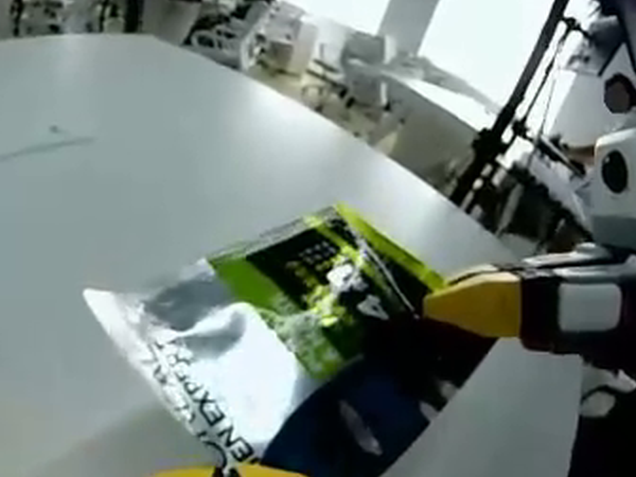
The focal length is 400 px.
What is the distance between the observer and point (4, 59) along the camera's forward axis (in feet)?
1.676

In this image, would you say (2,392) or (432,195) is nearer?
(2,392)

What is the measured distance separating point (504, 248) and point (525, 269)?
44.6cm

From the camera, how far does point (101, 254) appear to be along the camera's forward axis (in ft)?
0.818

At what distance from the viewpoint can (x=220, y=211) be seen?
0.346 meters

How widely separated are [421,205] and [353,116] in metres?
3.331

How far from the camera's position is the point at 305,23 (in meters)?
4.366

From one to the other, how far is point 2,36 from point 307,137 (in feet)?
8.538

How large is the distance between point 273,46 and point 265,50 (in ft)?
0.347

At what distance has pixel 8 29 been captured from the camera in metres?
1.787

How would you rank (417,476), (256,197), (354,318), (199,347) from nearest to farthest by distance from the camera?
(199,347) < (354,318) < (417,476) < (256,197)

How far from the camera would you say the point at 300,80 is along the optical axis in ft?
14.483

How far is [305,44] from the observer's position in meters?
4.415

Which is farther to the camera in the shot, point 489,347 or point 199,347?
point 489,347

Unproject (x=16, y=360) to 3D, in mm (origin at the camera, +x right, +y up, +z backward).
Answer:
(-158, -62, -161)

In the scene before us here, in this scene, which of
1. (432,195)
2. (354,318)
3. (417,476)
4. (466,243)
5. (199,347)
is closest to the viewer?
(199,347)

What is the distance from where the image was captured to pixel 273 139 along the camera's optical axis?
53.6 centimetres

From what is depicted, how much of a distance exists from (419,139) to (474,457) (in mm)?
2232

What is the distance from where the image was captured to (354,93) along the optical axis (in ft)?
11.877

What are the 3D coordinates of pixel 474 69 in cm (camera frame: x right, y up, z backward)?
(192.7, 201.2, -422.6)

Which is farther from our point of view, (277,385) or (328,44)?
(328,44)

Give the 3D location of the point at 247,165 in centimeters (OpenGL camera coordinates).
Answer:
(-7.7, 8.2, -43.9)

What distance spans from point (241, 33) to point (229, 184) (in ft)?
10.222
